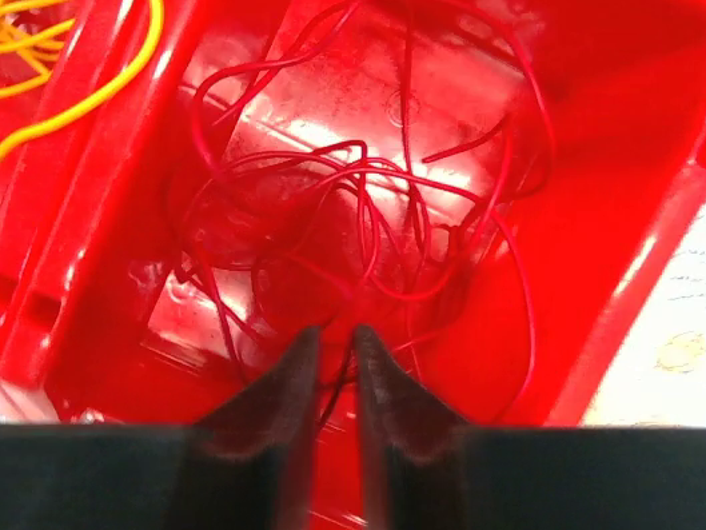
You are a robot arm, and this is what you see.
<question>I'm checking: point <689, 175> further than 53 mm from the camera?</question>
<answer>Yes.</answer>
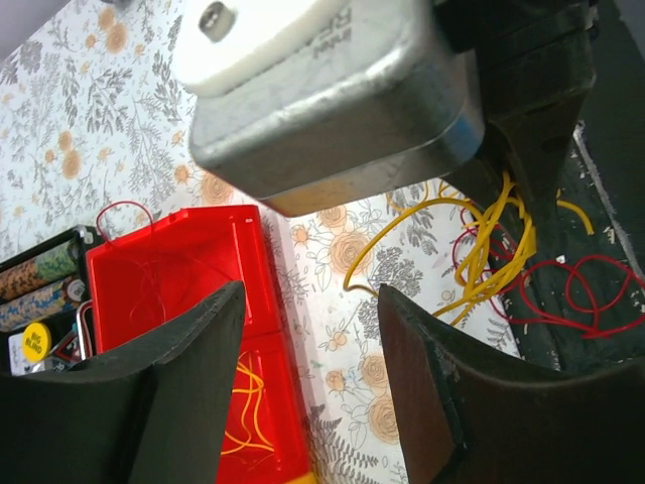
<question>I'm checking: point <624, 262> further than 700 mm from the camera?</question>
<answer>No.</answer>
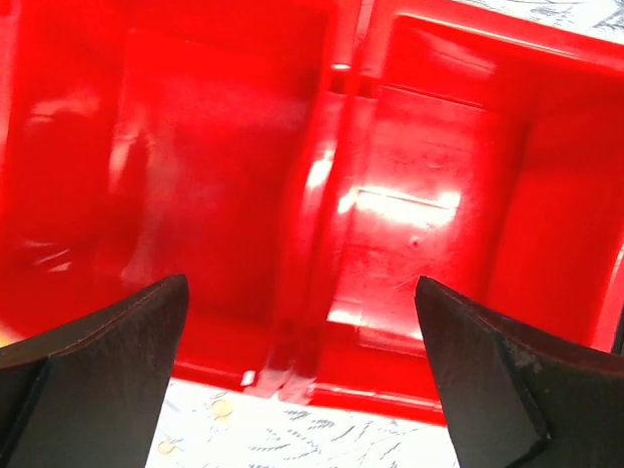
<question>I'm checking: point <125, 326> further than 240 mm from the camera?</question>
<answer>No.</answer>
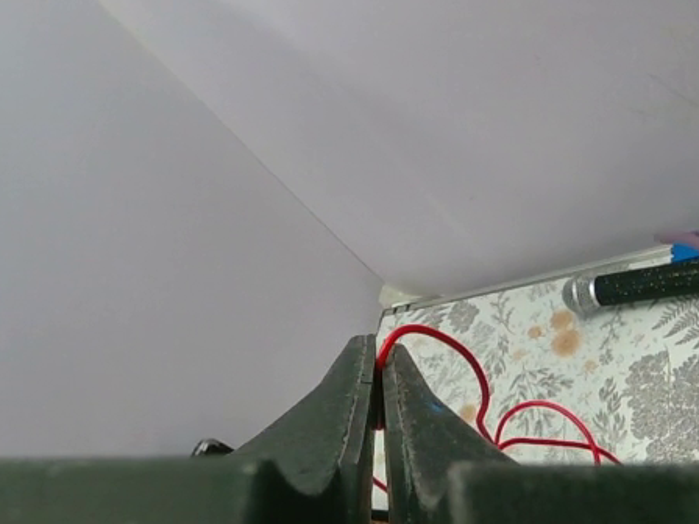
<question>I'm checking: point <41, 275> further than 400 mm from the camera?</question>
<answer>Yes.</answer>
